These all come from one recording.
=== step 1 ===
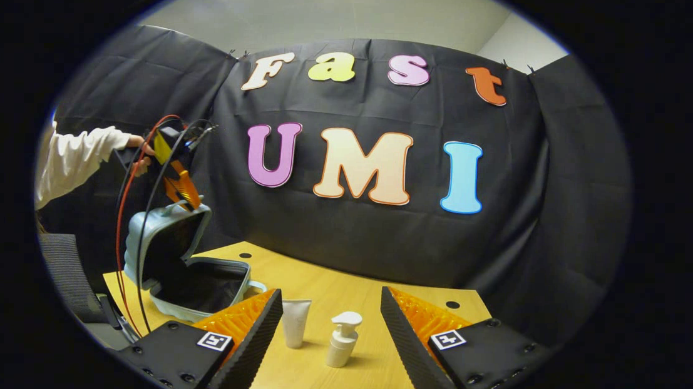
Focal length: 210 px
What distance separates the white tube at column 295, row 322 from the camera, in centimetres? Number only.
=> 28
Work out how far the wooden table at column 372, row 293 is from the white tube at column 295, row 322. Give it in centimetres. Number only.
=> 39
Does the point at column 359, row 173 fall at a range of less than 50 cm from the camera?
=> No.
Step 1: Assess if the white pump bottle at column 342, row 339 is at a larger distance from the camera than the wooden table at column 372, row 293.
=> No.
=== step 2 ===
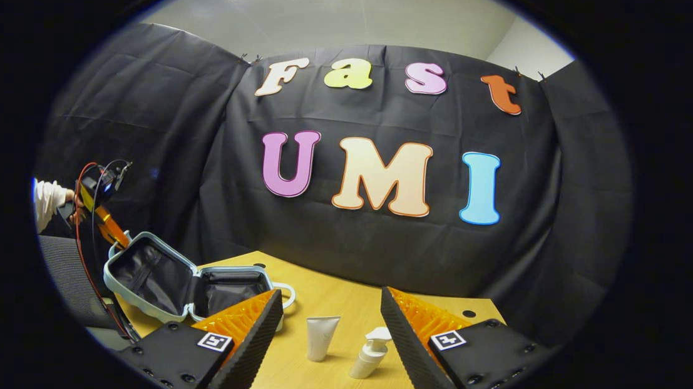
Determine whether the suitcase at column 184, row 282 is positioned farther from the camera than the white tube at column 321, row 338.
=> Yes.
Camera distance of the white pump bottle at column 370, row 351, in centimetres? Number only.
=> 22
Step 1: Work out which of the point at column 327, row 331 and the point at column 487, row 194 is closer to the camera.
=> point at column 327, row 331
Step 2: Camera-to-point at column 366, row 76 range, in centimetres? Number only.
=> 83
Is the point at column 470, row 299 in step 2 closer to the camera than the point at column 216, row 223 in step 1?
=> Yes.
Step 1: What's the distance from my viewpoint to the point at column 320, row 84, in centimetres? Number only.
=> 83
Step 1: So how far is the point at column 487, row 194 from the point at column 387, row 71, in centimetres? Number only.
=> 80
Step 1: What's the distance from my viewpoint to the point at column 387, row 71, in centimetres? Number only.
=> 82
